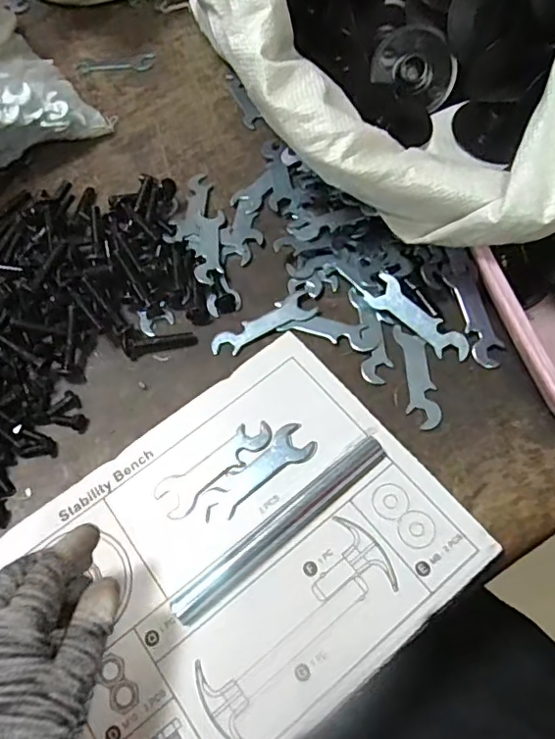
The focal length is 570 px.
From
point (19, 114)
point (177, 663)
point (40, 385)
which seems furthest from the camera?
point (19, 114)

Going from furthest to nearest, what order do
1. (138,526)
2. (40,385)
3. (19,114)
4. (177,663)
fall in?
1. (19,114)
2. (40,385)
3. (138,526)
4. (177,663)

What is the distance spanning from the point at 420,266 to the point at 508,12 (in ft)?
0.708

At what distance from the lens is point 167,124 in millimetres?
621

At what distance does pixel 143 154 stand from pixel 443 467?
1.449ft

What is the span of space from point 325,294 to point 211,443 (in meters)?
0.164

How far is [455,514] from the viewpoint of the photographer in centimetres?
37.8

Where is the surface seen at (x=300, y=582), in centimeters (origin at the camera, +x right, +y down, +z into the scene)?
(1.5, 13.9, 36.9)

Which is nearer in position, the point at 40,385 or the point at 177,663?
the point at 177,663

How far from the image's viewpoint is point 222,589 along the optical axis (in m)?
0.372

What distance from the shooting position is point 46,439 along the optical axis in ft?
1.445

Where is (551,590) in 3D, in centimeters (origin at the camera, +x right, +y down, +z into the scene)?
(50.6, 40.8, 104.5)

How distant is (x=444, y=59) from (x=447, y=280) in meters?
0.193

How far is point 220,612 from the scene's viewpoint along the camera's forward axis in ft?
1.202

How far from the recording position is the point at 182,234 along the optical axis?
53.0 cm

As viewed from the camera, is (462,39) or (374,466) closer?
(374,466)

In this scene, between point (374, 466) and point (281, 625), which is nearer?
point (281, 625)

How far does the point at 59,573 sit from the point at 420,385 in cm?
28.2

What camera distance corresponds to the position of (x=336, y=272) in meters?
0.492

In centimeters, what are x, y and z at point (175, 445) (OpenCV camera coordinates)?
(-7.6, 5.7, 42.2)

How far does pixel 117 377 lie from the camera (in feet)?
1.530

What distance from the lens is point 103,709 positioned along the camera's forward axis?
0.342 m

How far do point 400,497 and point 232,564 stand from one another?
4.80 inches
